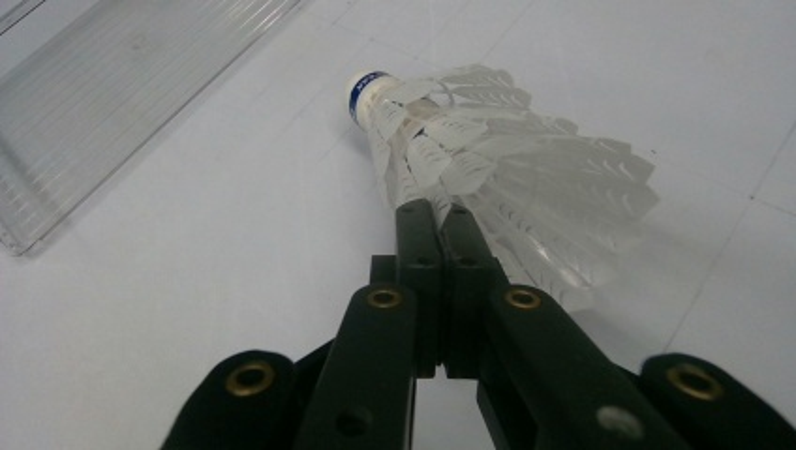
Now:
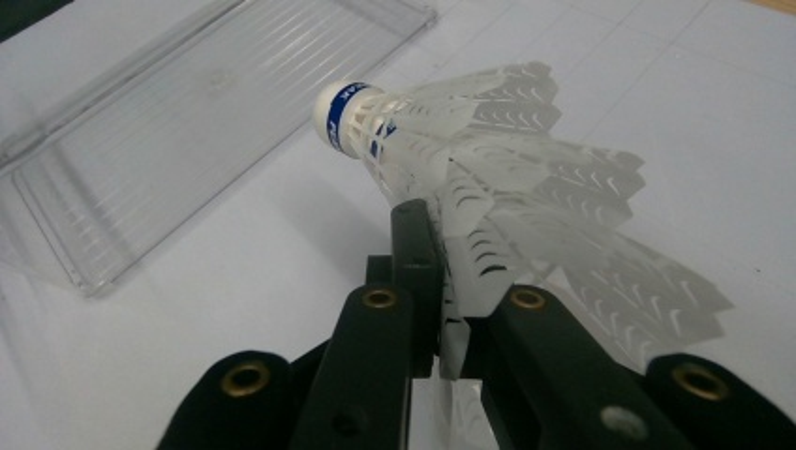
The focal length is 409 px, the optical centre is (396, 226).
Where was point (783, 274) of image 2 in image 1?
[678, 152]
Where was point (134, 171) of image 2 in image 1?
[62, 137]
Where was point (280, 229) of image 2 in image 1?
[198, 172]
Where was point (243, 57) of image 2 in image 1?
[164, 18]
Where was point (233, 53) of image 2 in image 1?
[156, 16]
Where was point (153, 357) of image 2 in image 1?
[79, 302]
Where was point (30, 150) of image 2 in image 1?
out of view
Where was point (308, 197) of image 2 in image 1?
[224, 140]
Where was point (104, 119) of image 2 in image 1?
[34, 92]
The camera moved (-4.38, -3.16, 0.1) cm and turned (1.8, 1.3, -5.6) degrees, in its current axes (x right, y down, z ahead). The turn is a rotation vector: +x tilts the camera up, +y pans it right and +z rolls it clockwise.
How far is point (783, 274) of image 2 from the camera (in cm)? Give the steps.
Match in image 1: (678, 152)
Lens distortion: small
Without the rotation = (678, 152) rotated by (-1.8, -1.3, 5.6) degrees = (669, 193)
Disparity in x = 669 − 783 = -114 px
Pixels from centre = 669 − 396 = 273 px
Depth = (focal length × move right − pixels from centre × move ahead) ÷ disparity = (409 × (-4.38) − 273 × 0.1) ÷ (-114) = (-1791.42 − 27.3) ÷ (-114) = -1818.72 ÷ (-114) = 16.0 cm
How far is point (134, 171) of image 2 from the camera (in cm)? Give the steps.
Match in image 1: (62, 137)
Lens distortion: small
Without the rotation = (62, 137) rotated by (-1.8, -1.3, 5.6) degrees = (59, 116)
Disparity in x = 59 − 134 = -75 px
Pixels from centre = 59 − 396 = -337 px
Depth = (focal length × move right − pixels from centre × move ahead) ÷ disparity = (409 × (-4.38) − (-337) × 0.1) ÷ (-75) = (-1791.42 − (-33.7)) ÷ (-75) = -1757.72 ÷ (-75) = 23.4 cm
